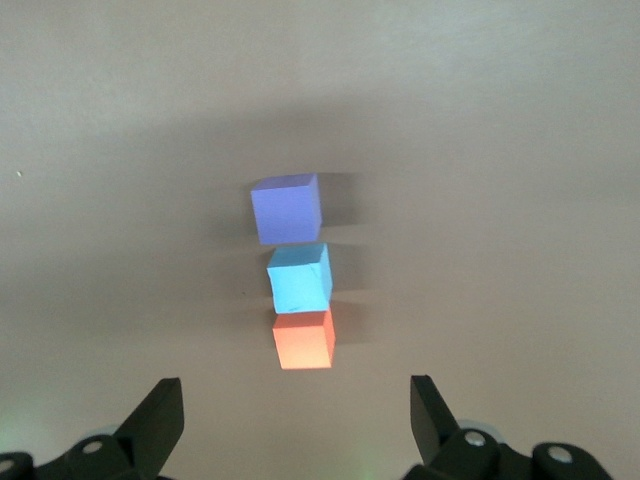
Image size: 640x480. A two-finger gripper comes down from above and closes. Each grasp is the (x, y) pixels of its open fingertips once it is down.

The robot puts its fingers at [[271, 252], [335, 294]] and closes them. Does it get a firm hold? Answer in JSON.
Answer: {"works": true}

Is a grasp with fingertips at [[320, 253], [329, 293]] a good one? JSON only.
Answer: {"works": false, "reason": "too_narrow"}

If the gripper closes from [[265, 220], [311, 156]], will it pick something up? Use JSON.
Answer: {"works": false, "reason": "finger_hits_object"}

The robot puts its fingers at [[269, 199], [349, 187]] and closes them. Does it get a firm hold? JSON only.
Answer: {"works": false, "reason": "finger_hits_object"}

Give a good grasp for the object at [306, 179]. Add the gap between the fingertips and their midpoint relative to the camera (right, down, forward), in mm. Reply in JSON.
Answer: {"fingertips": [[251, 206], [329, 208]], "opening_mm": 87, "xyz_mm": [-36, -37, 425]}

